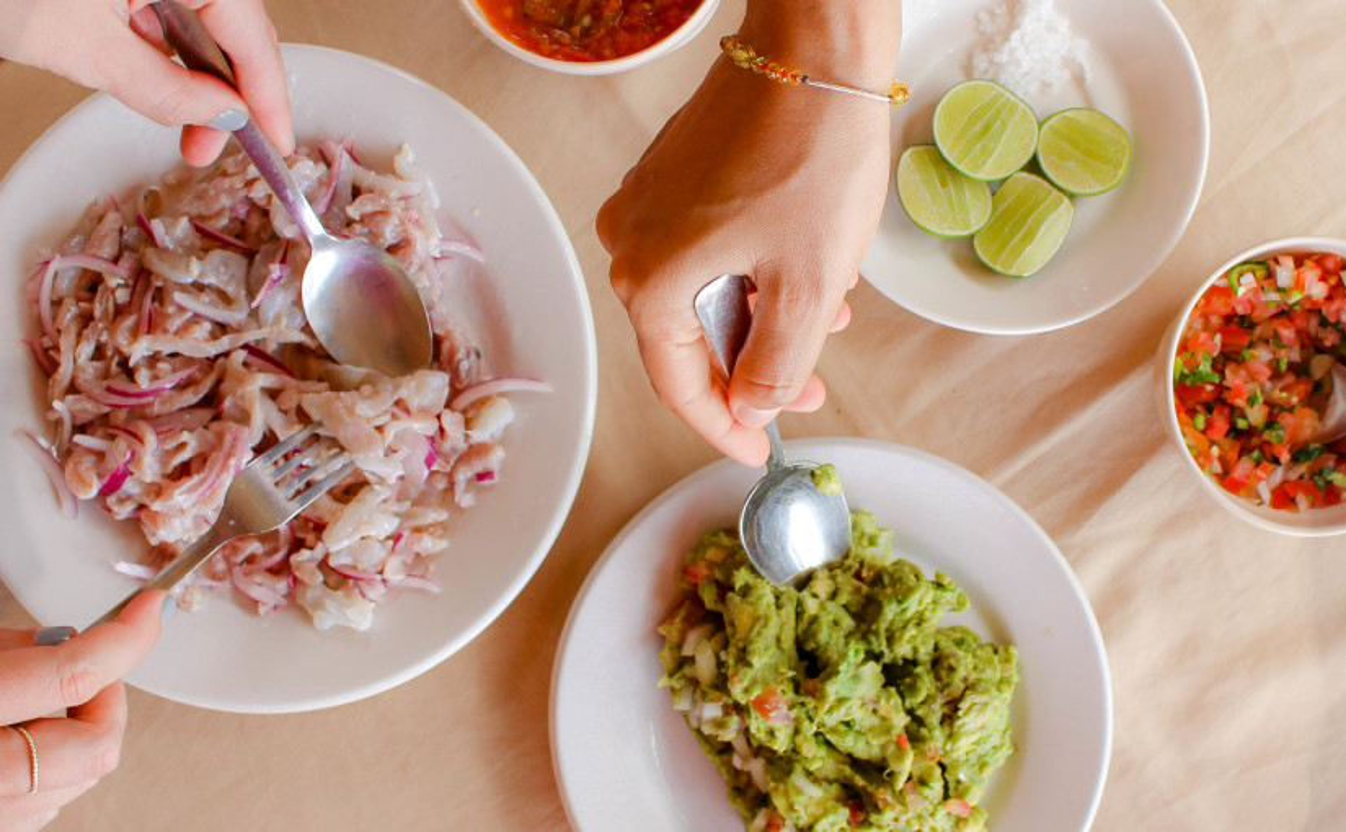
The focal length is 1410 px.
how far away is the silver fork seen at x=256, y=503 from the camera in this shot
(Unit: m)
=> 0.552 metres
how big is the gold chain bracelet seen at x=800, y=77 lengthwise
(Unit: m)
=> 0.064 metres
Would a 0.01 metres slot accommodate the silver fork seen at x=256, y=503 widthwise? True or false?
=> False
Can you estimate how wide the sliced red onion seen at x=496, y=390 actually is (m)?
=> 0.006 metres
Would you mind estimating how wide the cut lime seen at x=1023, y=225 is (m)?
=> 0.034 metres
